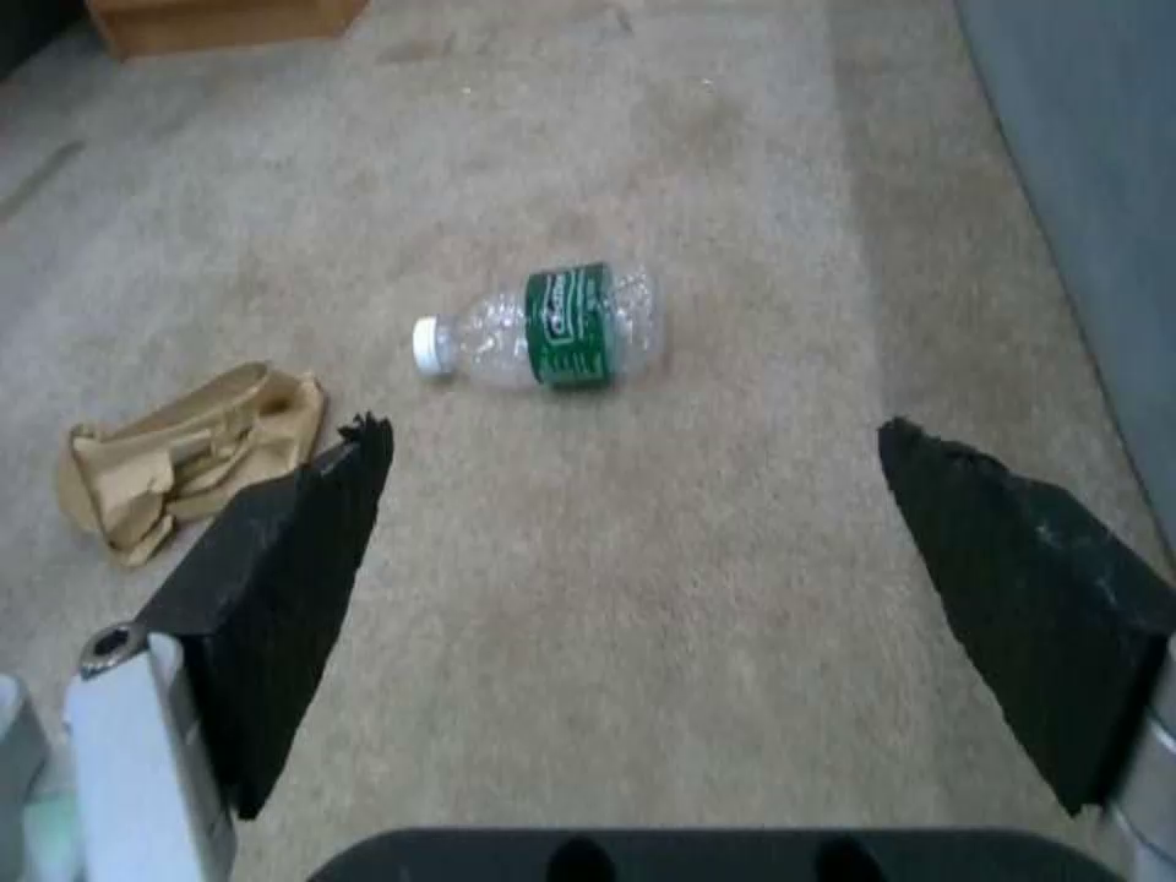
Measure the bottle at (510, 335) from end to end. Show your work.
Physical size ≈ 18.4 cm
Edges: (413, 349), (663, 315)
Apparent size = √((663 − 413)² + (349 − 315)²) = 252 px
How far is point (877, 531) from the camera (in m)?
0.349
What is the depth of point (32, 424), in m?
0.511
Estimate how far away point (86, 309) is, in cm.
59.4
